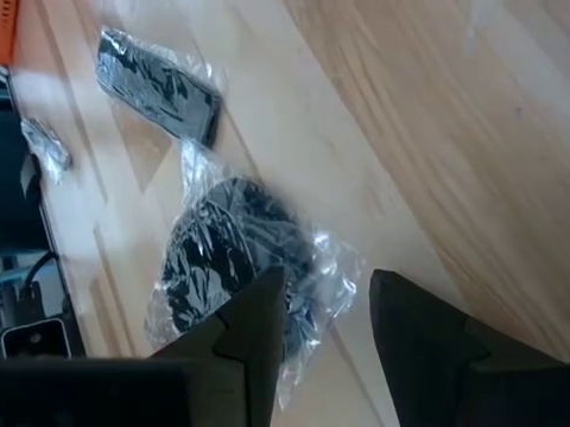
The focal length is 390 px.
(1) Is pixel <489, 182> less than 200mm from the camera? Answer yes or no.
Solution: yes
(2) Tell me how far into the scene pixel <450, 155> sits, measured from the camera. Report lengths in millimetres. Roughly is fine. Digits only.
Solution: 92
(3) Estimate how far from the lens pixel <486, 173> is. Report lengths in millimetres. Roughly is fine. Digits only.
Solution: 87
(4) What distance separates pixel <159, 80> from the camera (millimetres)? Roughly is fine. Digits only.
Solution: 186
